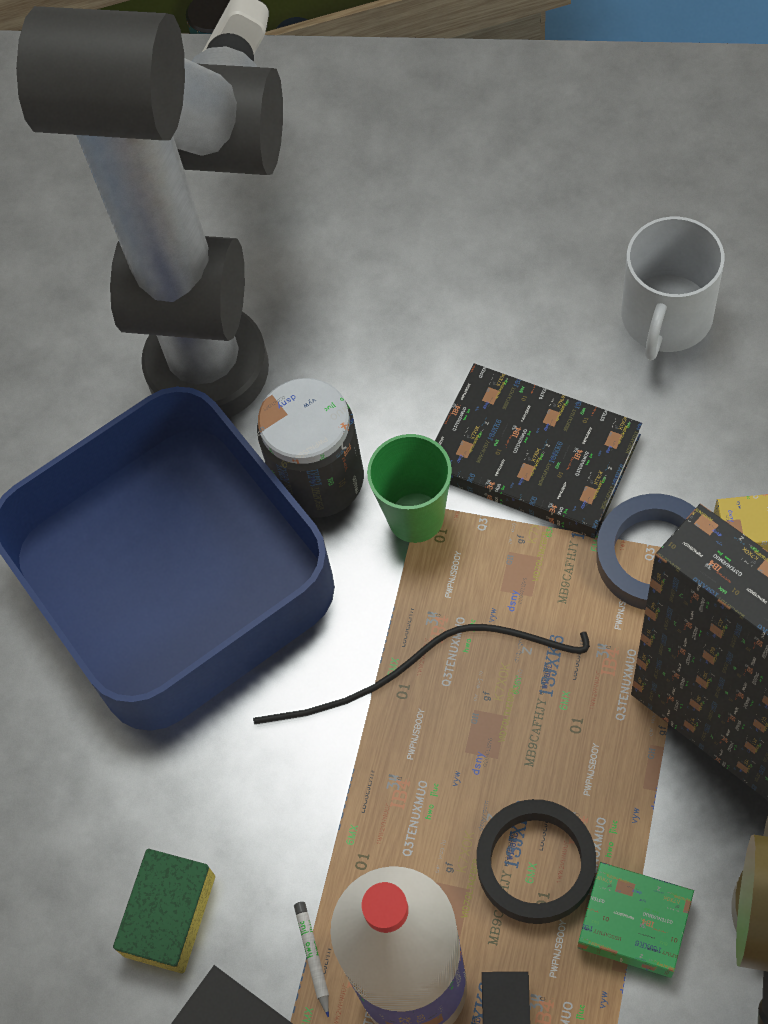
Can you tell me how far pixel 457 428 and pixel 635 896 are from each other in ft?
1.53

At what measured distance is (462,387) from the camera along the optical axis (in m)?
1.56

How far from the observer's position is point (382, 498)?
1.44m

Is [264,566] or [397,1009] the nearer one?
[397,1009]

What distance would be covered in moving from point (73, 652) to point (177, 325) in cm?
30.4

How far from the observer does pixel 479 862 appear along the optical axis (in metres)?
1.36

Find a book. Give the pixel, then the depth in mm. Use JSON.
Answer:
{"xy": [536, 449], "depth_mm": 1527}

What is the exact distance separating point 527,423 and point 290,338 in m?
0.26

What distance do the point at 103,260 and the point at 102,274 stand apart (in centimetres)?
1.7

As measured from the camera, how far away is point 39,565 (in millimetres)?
1540

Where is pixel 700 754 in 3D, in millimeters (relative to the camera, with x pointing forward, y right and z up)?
(1413, 275, -210)

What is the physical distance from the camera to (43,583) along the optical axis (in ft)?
5.02

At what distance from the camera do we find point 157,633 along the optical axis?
1.50 metres

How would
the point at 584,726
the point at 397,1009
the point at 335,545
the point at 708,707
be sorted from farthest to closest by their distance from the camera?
1. the point at 335,545
2. the point at 584,726
3. the point at 708,707
4. the point at 397,1009

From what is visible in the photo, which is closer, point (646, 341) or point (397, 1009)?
point (397, 1009)

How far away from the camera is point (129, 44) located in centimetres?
117.2

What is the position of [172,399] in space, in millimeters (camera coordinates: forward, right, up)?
(1534, -199, 106)

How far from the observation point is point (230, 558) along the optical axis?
152.7cm

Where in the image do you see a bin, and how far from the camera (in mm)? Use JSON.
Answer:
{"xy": [165, 556], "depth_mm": 1533}
